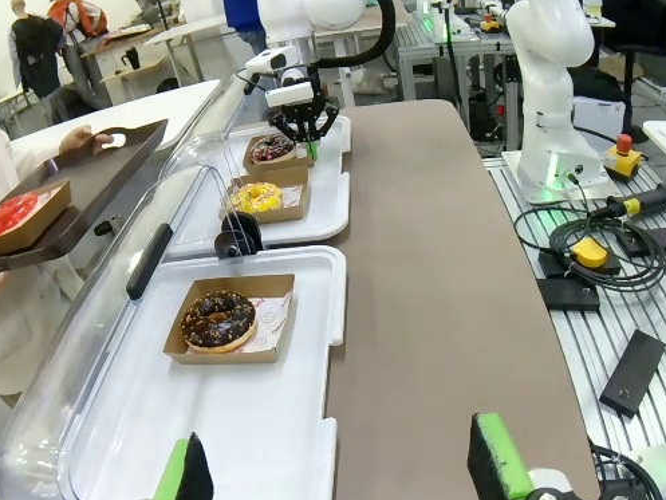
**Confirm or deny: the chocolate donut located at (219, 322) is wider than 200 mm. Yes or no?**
no

